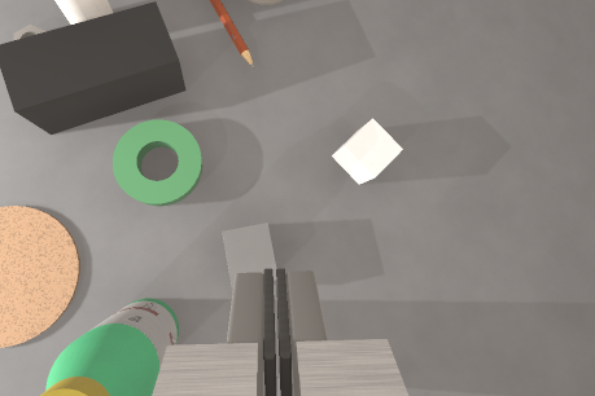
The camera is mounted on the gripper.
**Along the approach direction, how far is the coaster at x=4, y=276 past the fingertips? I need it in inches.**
The coaster at x=4, y=276: 5.9 in.

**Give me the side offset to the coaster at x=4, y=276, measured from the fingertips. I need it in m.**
For the coaster at x=4, y=276: 0.196 m to the left.

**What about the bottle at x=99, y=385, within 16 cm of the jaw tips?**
Yes

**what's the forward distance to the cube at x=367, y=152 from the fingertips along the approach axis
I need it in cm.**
About 20.1 cm along the axis.

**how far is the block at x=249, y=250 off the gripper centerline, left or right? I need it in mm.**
It's 15 mm to the left.

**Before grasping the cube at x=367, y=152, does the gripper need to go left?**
No

